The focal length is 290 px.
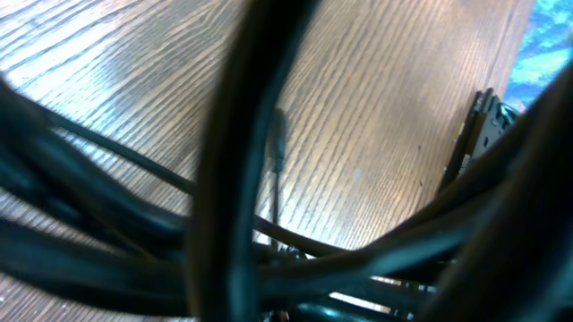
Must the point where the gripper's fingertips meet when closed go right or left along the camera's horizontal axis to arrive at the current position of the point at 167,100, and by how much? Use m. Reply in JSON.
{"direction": "left", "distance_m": 0.078}

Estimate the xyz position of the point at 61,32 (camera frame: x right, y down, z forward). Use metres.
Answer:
(-0.130, -0.074, 0.165)

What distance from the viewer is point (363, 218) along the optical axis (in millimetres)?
271

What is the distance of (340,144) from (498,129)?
0.24 m

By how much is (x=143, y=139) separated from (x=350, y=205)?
177 mm

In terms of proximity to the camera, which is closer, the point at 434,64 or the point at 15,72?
the point at 15,72

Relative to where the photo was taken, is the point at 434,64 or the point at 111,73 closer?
the point at 111,73

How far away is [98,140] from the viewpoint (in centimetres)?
17.0

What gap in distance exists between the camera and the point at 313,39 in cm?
26.1

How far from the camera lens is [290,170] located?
235 millimetres

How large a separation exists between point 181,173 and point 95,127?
0.183 feet

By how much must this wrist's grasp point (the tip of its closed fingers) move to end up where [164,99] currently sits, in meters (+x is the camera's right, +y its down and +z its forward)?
(-0.080, -0.075, 0.096)

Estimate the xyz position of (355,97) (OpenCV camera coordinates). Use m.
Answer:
(0.066, -0.062, 0.281)

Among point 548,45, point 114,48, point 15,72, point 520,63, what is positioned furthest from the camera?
point 520,63

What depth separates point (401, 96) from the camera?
1.043 ft

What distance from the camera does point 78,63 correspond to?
6.63 inches

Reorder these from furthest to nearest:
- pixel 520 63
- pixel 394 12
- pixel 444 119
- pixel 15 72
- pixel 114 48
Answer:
pixel 520 63
pixel 444 119
pixel 394 12
pixel 114 48
pixel 15 72

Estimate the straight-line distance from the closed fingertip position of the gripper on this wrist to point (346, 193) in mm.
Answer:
177

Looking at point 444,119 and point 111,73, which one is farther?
point 444,119

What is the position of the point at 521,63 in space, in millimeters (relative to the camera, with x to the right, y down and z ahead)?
(596, -251, 733)

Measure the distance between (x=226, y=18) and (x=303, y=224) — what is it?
0.17 meters

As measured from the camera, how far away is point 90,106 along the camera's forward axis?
169mm

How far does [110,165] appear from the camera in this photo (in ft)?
0.56

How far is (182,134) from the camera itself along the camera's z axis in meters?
0.20

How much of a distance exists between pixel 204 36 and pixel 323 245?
0.19 m

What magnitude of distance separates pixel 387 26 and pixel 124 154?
29.0cm
